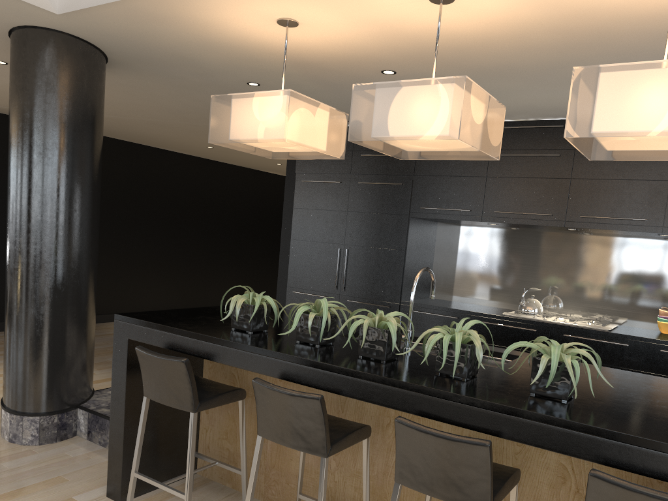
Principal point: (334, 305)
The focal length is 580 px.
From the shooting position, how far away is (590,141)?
100 inches

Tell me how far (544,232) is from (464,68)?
7.80ft

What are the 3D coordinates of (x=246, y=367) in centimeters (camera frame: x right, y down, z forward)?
(-40, 29, 267)

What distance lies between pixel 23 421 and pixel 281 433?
237 cm

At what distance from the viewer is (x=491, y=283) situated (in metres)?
5.87

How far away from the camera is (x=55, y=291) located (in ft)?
12.7

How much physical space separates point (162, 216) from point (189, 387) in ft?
23.3

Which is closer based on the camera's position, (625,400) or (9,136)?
(625,400)

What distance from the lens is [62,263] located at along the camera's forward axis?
3893 millimetres

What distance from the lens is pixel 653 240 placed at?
16.6 ft

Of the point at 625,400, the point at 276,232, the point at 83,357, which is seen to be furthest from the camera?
the point at 276,232

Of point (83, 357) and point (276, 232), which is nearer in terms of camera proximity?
point (83, 357)

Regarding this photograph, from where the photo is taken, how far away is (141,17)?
3.29 meters

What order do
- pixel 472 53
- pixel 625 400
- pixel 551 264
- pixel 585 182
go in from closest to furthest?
pixel 625 400, pixel 472 53, pixel 585 182, pixel 551 264

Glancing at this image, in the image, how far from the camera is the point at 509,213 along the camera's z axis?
16.6 ft

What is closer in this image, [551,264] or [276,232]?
[551,264]

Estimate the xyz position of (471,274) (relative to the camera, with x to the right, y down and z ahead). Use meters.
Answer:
(1.43, -0.32, 5.97)

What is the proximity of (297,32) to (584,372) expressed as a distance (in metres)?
2.41

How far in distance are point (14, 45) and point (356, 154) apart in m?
3.15

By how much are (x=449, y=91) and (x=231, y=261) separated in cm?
879

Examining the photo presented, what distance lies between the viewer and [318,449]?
7.92 feet

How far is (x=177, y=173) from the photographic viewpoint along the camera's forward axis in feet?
31.1

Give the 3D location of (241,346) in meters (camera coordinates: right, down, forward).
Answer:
(-0.43, 0.19, 2.68)
